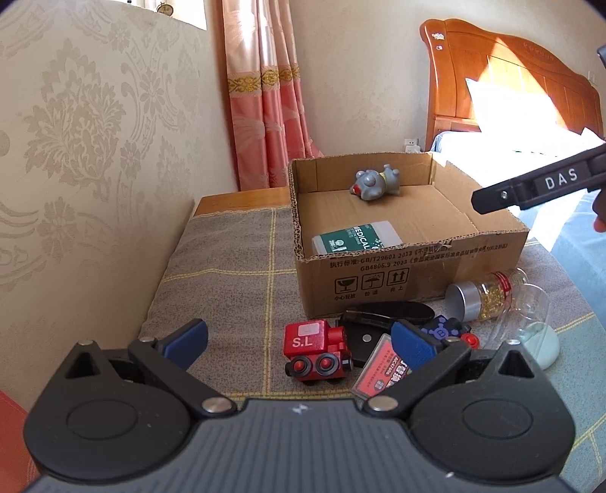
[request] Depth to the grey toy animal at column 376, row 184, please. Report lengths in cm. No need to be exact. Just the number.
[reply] 39
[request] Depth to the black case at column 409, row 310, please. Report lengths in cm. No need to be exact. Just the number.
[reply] 24
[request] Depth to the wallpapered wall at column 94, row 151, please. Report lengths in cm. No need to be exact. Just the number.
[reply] 20
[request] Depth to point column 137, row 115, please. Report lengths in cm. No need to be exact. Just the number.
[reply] 28
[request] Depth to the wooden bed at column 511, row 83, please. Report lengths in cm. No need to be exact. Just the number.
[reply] 100
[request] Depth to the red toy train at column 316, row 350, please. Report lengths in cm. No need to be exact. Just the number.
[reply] 21
